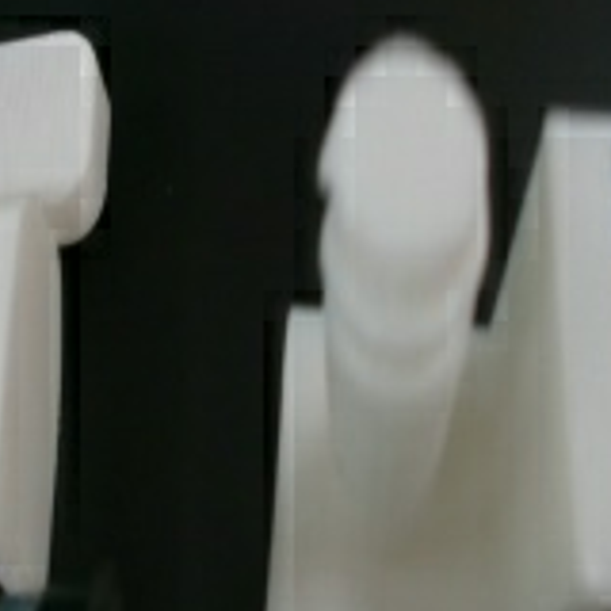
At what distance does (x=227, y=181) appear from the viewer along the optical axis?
18.7 cm

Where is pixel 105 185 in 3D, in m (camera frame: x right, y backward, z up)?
(-0.059, -0.178, 0.020)

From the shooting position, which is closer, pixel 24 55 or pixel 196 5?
pixel 24 55

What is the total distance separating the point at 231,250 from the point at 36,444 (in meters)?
0.061

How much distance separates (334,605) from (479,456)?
0.079 feet

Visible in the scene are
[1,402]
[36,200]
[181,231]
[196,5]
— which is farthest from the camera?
[196,5]

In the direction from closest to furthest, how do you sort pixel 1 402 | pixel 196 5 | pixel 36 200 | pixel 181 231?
pixel 1 402
pixel 36 200
pixel 181 231
pixel 196 5

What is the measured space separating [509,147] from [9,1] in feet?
0.566

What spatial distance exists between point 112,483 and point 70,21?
100 mm

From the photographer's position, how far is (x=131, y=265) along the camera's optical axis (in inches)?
7.12

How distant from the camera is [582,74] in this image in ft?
0.631

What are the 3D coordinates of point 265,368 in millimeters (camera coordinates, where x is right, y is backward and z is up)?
(-11, -169, -10)

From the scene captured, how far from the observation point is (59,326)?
171 mm

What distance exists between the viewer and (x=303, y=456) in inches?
3.55

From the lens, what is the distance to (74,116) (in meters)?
0.171

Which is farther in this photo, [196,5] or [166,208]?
[196,5]

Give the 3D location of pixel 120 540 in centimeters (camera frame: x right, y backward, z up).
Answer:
(-4.9, -15.8, -3.5)

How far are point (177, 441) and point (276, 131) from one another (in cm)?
6.4

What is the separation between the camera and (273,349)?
17.1cm

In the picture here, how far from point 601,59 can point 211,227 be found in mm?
127

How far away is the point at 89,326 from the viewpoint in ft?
0.577

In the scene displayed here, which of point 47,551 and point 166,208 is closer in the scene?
point 47,551

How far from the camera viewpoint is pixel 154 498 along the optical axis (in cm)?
16.0
